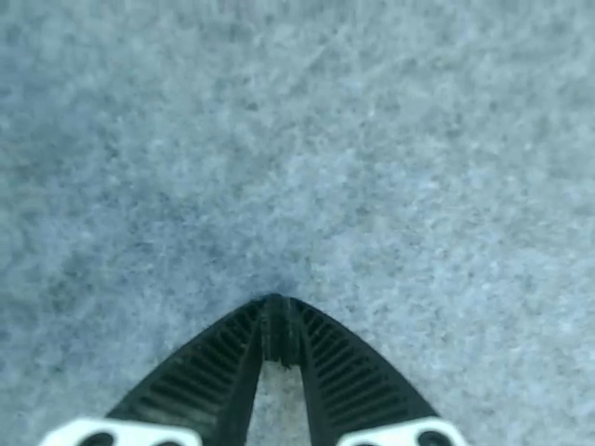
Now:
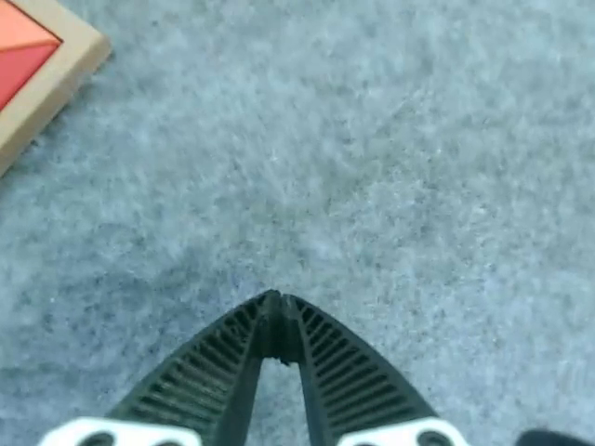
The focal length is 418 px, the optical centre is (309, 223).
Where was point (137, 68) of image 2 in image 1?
out of view
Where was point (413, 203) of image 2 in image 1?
[345, 182]
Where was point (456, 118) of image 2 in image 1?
[398, 57]
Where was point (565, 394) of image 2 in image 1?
[516, 377]
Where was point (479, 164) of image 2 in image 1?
[429, 123]
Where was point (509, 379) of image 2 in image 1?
[456, 368]
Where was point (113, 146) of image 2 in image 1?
out of view
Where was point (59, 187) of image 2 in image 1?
out of view
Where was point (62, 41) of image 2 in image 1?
out of view
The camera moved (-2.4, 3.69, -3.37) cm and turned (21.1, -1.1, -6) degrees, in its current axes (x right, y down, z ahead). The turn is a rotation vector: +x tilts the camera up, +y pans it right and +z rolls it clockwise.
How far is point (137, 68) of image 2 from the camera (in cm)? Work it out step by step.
Match in image 1: out of view, so can't triangulate
Depth ≈ 15.1 cm
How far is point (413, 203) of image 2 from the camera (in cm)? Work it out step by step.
Match in image 1: (345, 182)
Lens distortion: small
With the camera's turn undone = (345, 182) rotated by (-21.1, 1.1, 6) degrees = (350, 343)
Disparity in y = 343 − 203 = 140 px
Pixels from centre = 343 − 223 = 120 px
Depth = (focal length × move down − pixels from centre × move ahead) / disparity = (418 × 3.69 − 120 × (-3.37)) / 140 = (1542.42 − (-404.4)) / 140 = 1946.82 / 140 = 13.9 cm
